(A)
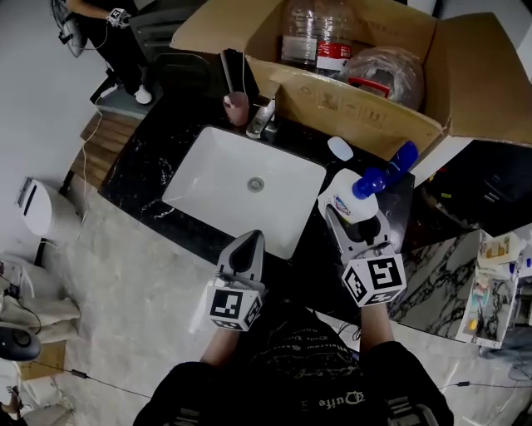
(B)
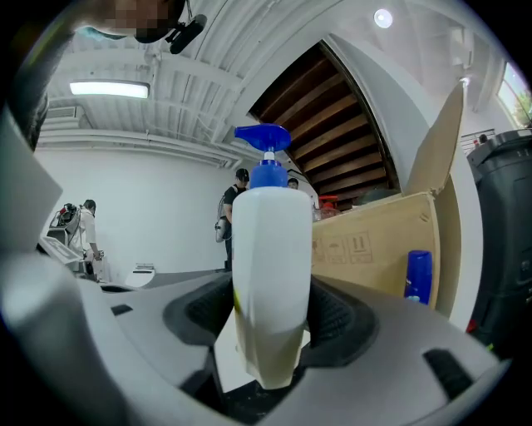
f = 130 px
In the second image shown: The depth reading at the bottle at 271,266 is 0.06 m.
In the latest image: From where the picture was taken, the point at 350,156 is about 1.60 m away.
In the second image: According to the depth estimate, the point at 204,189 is 2.36 m from the camera.
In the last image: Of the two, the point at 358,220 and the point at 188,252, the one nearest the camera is the point at 358,220.
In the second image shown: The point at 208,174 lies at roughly 2.46 m from the camera.
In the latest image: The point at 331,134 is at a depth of 1.44 m.
